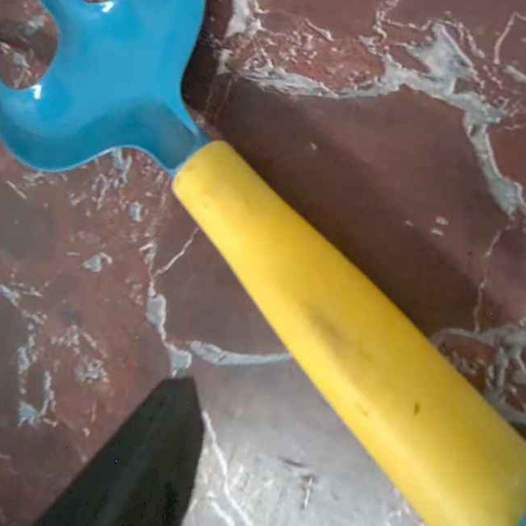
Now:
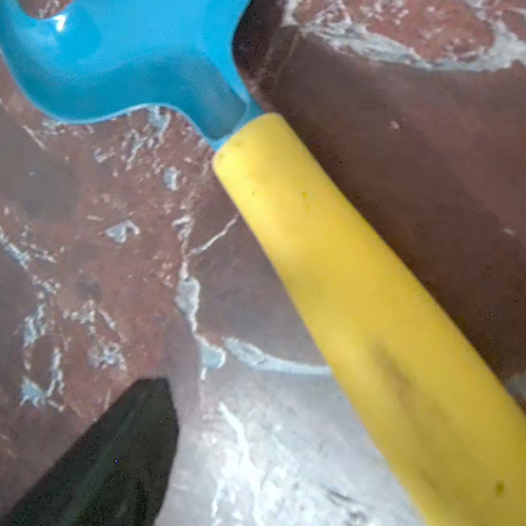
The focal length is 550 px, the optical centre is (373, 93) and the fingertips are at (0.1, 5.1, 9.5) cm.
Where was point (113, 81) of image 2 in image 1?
[85, 133]
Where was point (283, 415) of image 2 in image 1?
[242, 401]
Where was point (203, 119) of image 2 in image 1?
[162, 153]
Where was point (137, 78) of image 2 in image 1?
[105, 128]
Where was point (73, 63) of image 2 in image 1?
[51, 122]
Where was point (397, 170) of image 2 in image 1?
[318, 182]
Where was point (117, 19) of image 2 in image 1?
[85, 81]
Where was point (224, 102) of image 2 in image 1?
[179, 137]
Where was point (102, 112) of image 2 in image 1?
[77, 160]
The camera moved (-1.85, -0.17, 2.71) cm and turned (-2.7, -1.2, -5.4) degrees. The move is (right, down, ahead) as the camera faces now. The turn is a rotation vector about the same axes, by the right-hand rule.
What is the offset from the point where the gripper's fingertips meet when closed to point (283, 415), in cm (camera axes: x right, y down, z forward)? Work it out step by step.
Same point in image 1: (242, 401)
Lens distortion: small
With the camera's turn undone = (242, 401) rotated by (2.7, 1.2, 5.4) degrees = (231, 354)
Parallax in y = 354 - 415 = -61 px
Pixels from centre = 354 - 93 = 261 px
Depth = (focal length * move down - pixels from centre * move ahead) / parallax = (550 * (-0.17) - 261 * 2.71) / (-61) = (-93.5 - 707.31) / (-61) = -800.81 / (-61) = 13.1 cm
Right of the camera ≈ -2.1 cm
Down from the camera ≈ 7.2 cm
From the fingertips = (right, down, depth) - fingertips = (-2.1, 7.2, 13.1) - (0.1, 5.1, 9.5) = (-2.2, 2.1, 3.6) cm
Between the fingers? no
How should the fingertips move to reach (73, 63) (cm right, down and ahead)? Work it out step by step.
Same point in image 1: (51, 122)
Lens distortion: small
With the camera's turn undone = (51, 122) rotated by (2.7, 1.2, 5.4) degrees = (66, 66)
Parallax in x = 66 - 73 = -7 px, too small to triangulate
Depth by eye ≈ 13.6 cm
Right of the camera = (x - centre x) * depth / focal length = (73 - 373) * 13.6 / 550 = -7.4 cm
Down from the camera = (y - centre y) * depth / focal length = (63 - 93) * 13.6 / 550 = -0.7 cm
From the fingertips = (right, down, depth) - fingertips = (-7.4, -0.7, 13.6) - (0.1, 5.1, 9.5) = (-7.5, -5.8, 4.1) cm
Between the fingers? no
